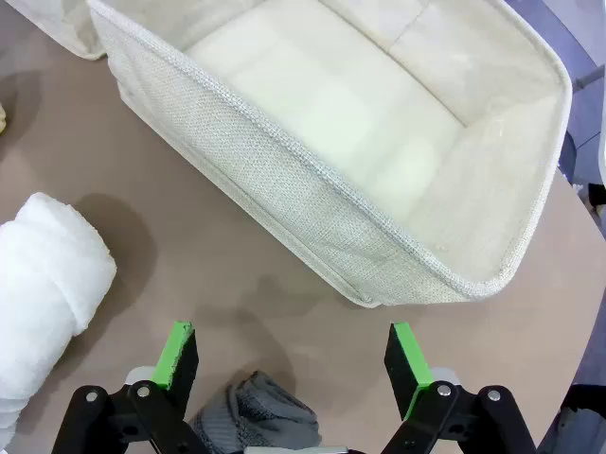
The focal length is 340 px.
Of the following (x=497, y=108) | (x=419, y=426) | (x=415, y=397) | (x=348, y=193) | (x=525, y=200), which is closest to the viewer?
(x=419, y=426)

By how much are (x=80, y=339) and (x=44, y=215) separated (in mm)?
109

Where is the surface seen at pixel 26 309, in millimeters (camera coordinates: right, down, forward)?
(-154, 42, 143)

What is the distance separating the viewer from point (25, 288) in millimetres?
141

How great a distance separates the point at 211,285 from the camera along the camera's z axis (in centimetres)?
23.5

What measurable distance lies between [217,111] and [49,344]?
0.169m

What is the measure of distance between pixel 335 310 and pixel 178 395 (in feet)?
0.537

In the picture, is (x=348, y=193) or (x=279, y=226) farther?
(x=279, y=226)

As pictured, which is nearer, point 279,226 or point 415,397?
point 415,397

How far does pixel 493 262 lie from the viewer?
0.473 ft

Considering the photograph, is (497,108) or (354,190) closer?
(354,190)

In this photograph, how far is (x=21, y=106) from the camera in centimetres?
21.5

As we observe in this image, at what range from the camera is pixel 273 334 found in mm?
239

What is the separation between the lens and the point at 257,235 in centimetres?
24.5

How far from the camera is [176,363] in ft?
0.341

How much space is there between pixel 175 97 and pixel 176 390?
13.3cm

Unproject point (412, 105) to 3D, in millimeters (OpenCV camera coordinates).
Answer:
(97, -115, 282)

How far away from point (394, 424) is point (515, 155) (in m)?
0.226

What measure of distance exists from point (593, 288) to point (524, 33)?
32.3cm

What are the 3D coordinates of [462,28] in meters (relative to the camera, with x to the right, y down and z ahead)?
(0.129, -0.167, 0.223)

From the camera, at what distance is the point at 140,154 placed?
234mm

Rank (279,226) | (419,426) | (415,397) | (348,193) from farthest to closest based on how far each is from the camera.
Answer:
(279,226)
(348,193)
(415,397)
(419,426)

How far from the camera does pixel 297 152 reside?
4.90 inches
